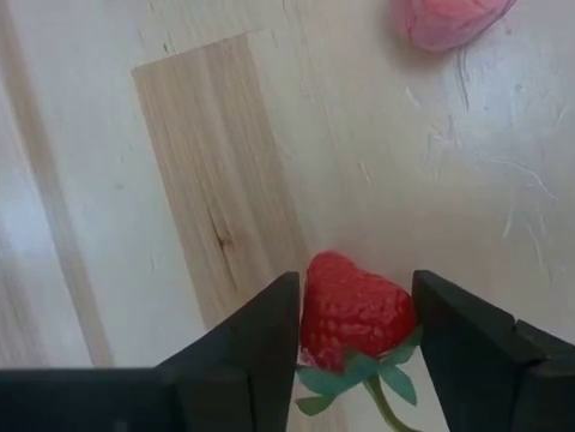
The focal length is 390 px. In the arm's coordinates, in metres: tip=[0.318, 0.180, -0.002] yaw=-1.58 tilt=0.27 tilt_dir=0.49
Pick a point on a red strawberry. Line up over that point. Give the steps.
Red strawberry: at (353, 318)
Where the gripper would land: (358, 284)
Gap right in the image ~ 0.000 m
Gap up in the image ~ -0.004 m
Image right, in the arm's axes = (cos(yaw), sin(yaw)) = (cos(-1.58), sin(-1.58)) = (-0.009, -1.000)
Image up, in the arm's axes = (-sin(yaw), cos(yaw)) = (1.000, -0.009)
Move = gap right * image right + gap up * image up = 0.000 * (-0.009, -1.000) + (-0.004) * (1.000, -0.009) = (-0.004, 0.000) m
Target = tip + move = (0.318, 0.180) + (-0.004, 0.000) = (0.314, 0.180) m
Distance to move = sqrt((-0.004)**2 + 0.000**2) = 0.004 m
Lined up before the move (within 0.02 m)? 0.004 < 0.02, so yes
